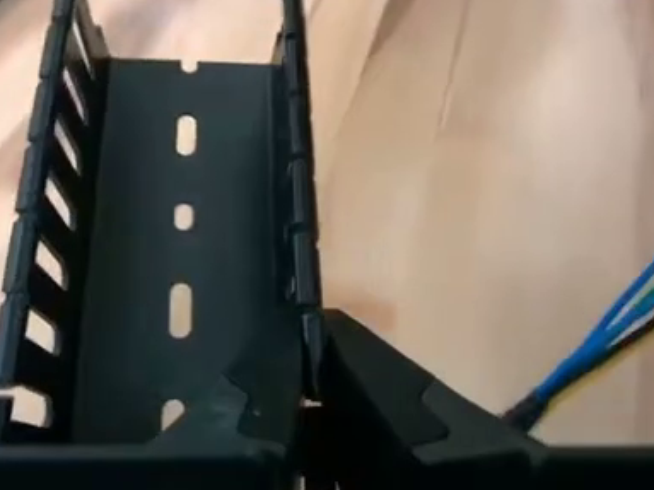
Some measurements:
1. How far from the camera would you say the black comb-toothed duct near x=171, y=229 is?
5 in
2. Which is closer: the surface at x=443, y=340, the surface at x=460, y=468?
the surface at x=460, y=468
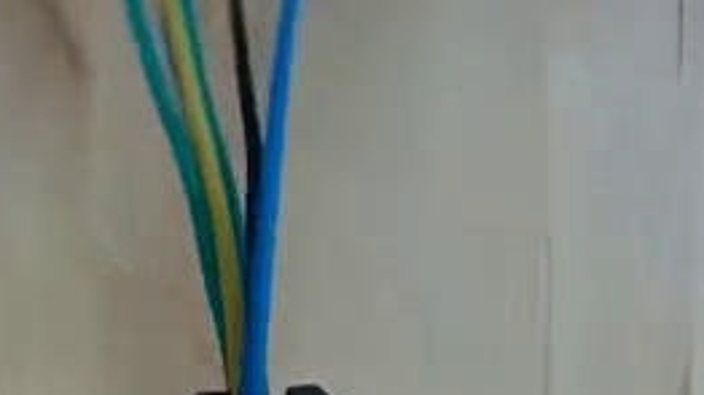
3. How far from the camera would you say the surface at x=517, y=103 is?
11 in
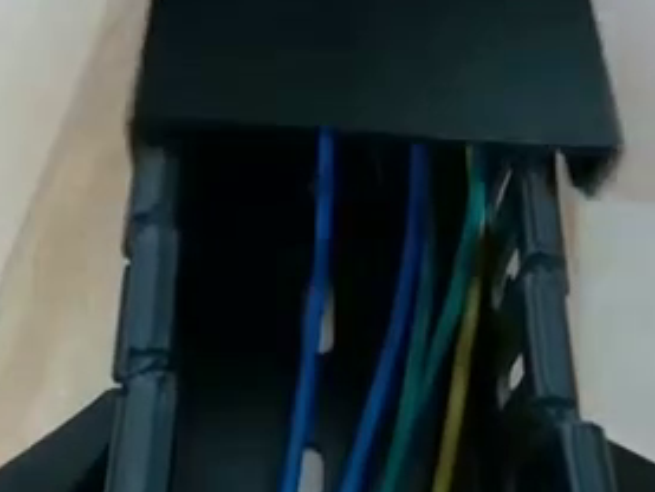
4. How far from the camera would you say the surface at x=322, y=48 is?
4 in
